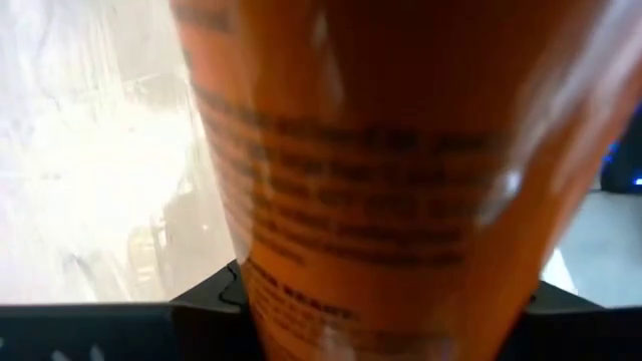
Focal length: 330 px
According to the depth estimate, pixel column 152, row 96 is 200 mm from the camera.
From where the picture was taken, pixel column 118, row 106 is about 193 mm away.
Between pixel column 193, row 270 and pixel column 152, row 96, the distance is 110 mm.
